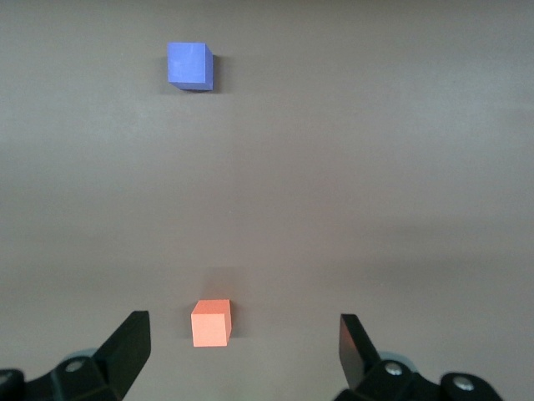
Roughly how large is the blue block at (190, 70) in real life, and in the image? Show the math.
Real size ≈ 7.1 cm
Edges: (190, 43), (190, 89)
Size in the image = 89 − 43 = 46 px
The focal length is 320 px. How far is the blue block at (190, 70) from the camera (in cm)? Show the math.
Distance = focal length × real size / size in the image = 320 × 7.1 / 46 = 49.4 cm
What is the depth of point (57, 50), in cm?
56.0
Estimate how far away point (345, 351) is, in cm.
14.2
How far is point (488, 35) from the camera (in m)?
0.54
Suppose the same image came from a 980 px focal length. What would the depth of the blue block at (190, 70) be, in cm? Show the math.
Distance = focal length × real size / size in the image = 980 × 7.1 / 46 = 151.3 cm
